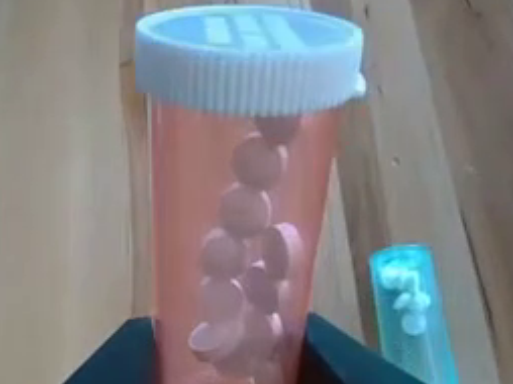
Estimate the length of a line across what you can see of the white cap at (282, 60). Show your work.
Actual size: about 2.7 cm
Endpoints: (136, 60), (362, 60)
Apparent size = 362 - 136 = 226 px
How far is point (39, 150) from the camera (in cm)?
35.0
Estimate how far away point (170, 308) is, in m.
0.09
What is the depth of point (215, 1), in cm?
34.2
